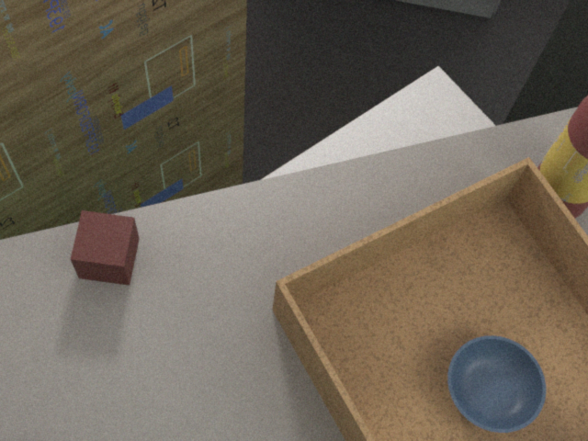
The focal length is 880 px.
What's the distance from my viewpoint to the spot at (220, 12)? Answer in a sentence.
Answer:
From the lens, the spot at (220, 12) is about 1.252 m away.
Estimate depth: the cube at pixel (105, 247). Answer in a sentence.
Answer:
The depth of the cube at pixel (105, 247) is 0.767 m.
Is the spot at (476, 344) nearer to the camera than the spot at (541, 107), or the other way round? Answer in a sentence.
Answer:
For the spot at (541, 107) versus the spot at (476, 344), closer to the camera is the spot at (476, 344).
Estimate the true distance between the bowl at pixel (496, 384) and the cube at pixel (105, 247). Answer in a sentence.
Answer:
The distance of the bowl at pixel (496, 384) from the cube at pixel (105, 247) is about 0.365 m.
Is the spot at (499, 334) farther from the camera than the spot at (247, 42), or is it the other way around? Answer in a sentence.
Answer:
Measured from the camera, the farther of the spot at (499, 334) and the spot at (247, 42) is the spot at (247, 42).
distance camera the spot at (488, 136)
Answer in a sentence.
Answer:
The picture puts the spot at (488, 136) at a depth of 0.896 m.
